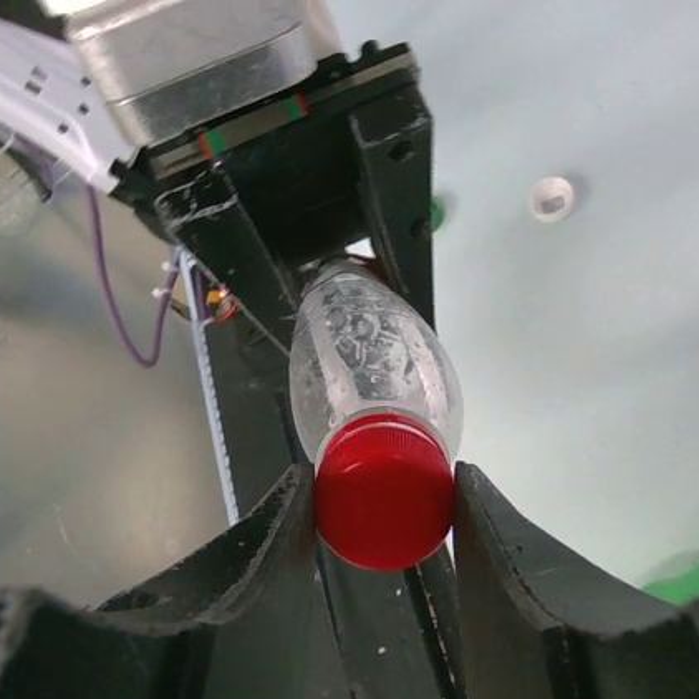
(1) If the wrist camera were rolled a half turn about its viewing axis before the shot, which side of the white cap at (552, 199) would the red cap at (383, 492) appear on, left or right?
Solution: right
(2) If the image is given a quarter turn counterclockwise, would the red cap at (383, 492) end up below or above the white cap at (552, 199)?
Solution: below
